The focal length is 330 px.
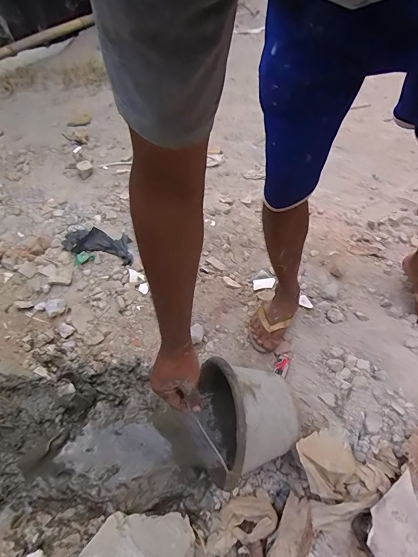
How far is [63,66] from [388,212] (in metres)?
2.33

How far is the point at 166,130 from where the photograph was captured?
0.27 meters

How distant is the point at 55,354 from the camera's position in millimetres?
886

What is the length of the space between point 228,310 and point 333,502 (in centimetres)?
52.8

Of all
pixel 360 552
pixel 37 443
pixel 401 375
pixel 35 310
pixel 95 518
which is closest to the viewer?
pixel 360 552

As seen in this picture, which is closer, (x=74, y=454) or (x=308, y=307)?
(x=74, y=454)

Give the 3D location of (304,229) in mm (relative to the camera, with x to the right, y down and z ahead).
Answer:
(222, -115, 774)

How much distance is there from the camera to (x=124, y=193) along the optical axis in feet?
4.74

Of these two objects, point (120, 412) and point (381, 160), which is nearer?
point (120, 412)

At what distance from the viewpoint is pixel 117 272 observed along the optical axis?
1.08 meters

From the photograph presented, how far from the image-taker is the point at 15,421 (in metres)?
0.77

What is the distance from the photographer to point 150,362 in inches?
34.66

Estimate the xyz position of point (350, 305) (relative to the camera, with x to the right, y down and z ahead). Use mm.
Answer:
(443, 85, 1047)

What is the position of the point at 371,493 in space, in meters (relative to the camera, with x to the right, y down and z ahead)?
(0.307, 0.407, 0.631)

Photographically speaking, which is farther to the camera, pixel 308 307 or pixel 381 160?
pixel 381 160

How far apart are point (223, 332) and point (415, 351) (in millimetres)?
528

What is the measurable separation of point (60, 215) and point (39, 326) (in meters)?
0.51

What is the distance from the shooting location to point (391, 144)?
154.0 centimetres

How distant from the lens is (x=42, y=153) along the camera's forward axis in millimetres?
1687

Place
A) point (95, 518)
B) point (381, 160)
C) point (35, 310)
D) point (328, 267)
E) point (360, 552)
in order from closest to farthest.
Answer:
1. point (360, 552)
2. point (95, 518)
3. point (35, 310)
4. point (328, 267)
5. point (381, 160)

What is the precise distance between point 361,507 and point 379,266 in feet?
2.48

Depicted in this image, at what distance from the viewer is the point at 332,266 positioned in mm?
1141

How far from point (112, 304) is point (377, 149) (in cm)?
136.2
